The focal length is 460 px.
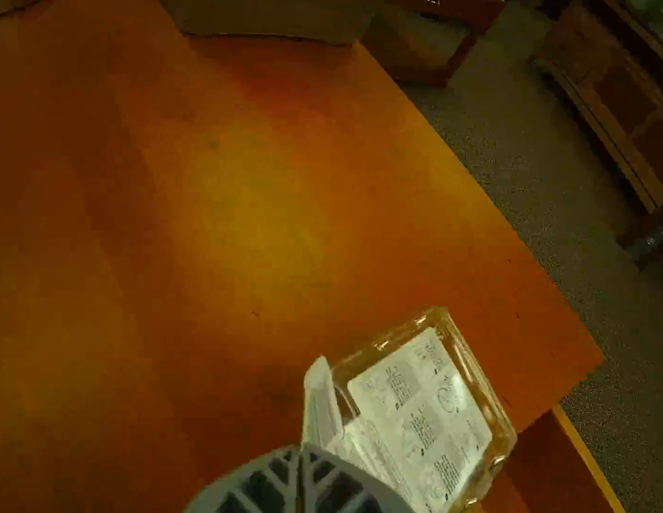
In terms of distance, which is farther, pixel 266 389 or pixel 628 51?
pixel 628 51

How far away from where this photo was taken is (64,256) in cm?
21.1

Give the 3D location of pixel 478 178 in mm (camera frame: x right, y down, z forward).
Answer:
(563, -301, 1784)

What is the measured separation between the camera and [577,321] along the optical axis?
38.0cm

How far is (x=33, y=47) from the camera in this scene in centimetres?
29.1

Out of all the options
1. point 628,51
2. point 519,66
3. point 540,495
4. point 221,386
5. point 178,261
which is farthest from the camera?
point 519,66

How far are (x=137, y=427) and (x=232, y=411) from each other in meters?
0.043

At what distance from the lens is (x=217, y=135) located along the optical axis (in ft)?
1.033

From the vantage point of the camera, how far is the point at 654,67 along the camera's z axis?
231.8 cm

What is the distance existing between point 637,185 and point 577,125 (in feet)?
1.953

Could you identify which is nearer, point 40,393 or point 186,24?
point 40,393

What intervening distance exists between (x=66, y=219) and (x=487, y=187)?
1.732 meters

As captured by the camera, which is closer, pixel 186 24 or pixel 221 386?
pixel 221 386

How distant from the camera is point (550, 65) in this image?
2.930 metres

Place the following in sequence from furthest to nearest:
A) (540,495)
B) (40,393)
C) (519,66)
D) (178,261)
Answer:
(519,66), (540,495), (178,261), (40,393)

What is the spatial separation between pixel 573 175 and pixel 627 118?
0.589m

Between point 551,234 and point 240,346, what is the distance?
5.978 feet

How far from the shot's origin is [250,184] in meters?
0.299

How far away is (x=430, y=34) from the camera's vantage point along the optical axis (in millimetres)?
2387

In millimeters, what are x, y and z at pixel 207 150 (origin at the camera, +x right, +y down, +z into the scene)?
(-80, -71, 302)

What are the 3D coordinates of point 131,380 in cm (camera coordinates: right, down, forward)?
(-8.8, 5.3, 18.9)

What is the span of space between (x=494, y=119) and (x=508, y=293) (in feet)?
6.733

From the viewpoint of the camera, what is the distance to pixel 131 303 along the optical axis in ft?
0.694
